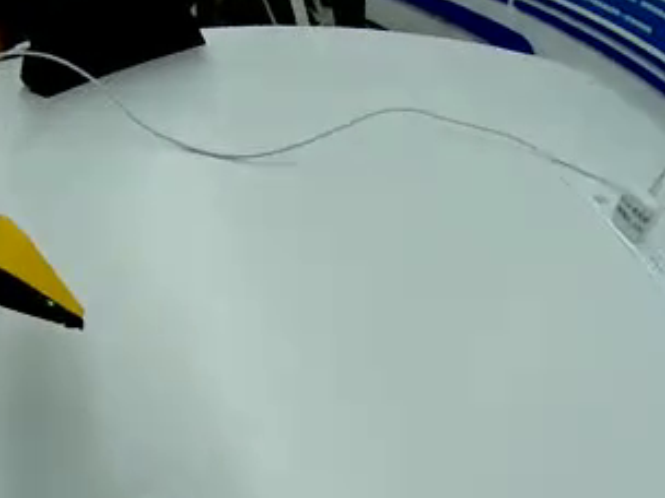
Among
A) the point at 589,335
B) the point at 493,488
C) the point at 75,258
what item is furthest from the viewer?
the point at 589,335

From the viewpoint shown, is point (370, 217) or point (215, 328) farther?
point (370, 217)

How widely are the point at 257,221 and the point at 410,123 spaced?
0.702 ft

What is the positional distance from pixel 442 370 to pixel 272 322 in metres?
0.084

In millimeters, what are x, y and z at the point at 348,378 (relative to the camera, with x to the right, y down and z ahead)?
(8, 56, 197)

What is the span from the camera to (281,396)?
18.4 centimetres

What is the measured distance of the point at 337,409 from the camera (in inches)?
7.24

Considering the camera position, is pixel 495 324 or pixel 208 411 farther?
pixel 495 324

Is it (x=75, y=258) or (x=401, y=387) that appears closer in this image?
(x=401, y=387)

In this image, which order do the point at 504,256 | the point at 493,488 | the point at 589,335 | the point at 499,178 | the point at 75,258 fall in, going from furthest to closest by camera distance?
the point at 499,178 > the point at 504,256 > the point at 589,335 > the point at 75,258 > the point at 493,488

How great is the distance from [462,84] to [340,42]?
0.179m

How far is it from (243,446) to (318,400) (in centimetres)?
3.8

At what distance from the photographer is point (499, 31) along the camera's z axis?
259.7cm

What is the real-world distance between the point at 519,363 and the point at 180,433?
0.551 feet

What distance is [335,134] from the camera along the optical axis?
37.3 cm

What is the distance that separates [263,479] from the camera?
0.508 ft

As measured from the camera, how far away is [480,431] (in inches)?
7.35

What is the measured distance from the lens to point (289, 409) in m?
0.180

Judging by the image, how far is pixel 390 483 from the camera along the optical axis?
162mm

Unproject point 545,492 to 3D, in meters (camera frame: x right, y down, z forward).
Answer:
(0.100, 0.100, 0.168)

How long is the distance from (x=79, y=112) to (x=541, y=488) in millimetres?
441

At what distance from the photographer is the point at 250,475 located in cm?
15.5

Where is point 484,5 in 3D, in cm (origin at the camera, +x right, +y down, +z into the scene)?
(106.6, -161.0, 263.9)
